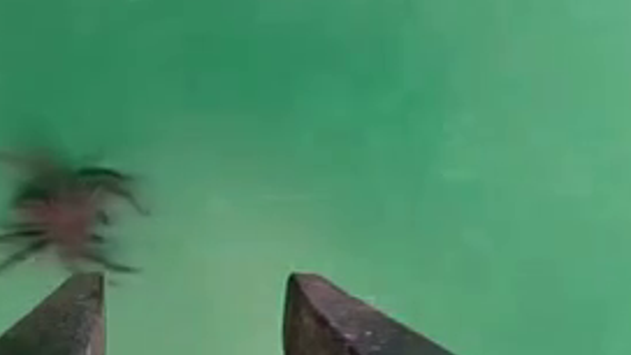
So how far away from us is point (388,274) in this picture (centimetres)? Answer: 16.1 centimetres
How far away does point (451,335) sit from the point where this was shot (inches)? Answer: 6.6 inches
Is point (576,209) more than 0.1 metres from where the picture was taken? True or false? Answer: true
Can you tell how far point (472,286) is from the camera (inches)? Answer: 6.5 inches
